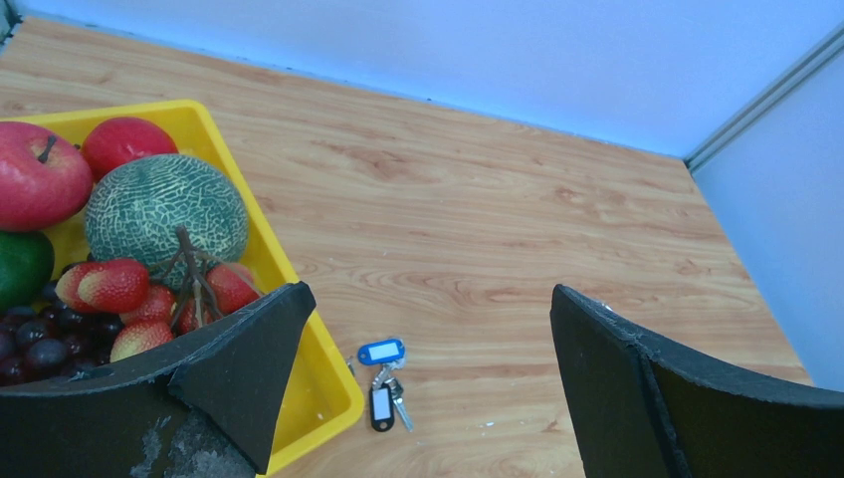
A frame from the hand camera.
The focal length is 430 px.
If the goal is clearance from the black tag at (381, 405), is the correct sideways move for the gripper right or left?
=> right
Looking at this image, is the gripper to the left of the blue tag at (382, 352)?
=> no
Is 12 cm forward too far, in the sense that the gripper's fingertips would go past the black tag at (381, 405)?
=> yes
Moving the gripper 20 cm ahead, are its fingertips carried past the blue tag at (382, 352)?
=> yes
